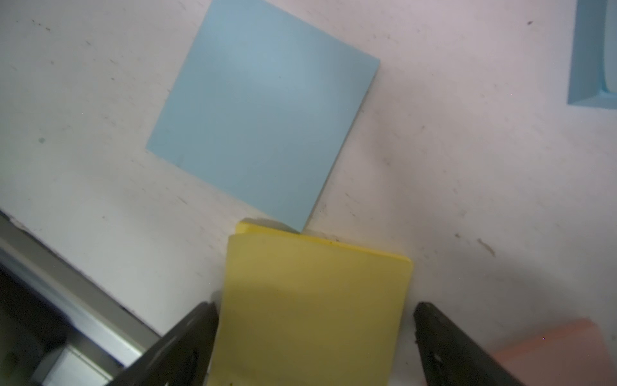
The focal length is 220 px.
The picture puts the loose yellow sticky note located at (x=317, y=274) at a depth of 8 centimeters.
